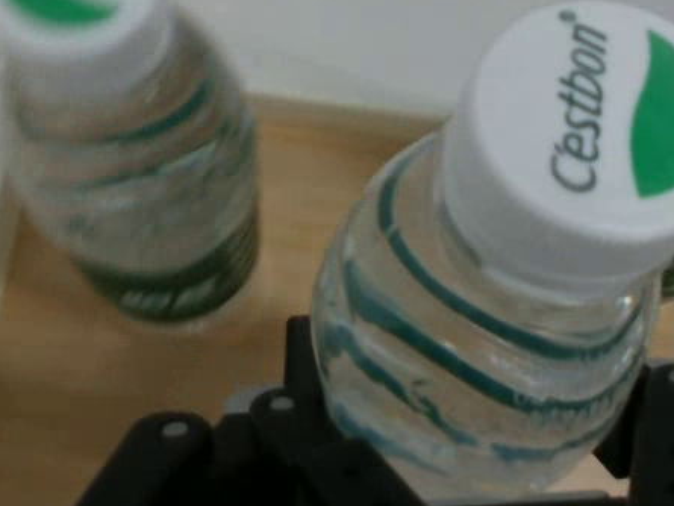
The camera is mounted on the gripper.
How far away does the surface at <394, 9> sit from the point where this was shot, in m?
Answer: 0.379 m
Using depth, how far is the surface at <394, 9> from the surface at <223, 11>, in m?
Answer: 0.070 m
Check if the surface at <223, 11> is closer to camera than the surface at <73, 215>. Reply YES or NO.
Answer: NO
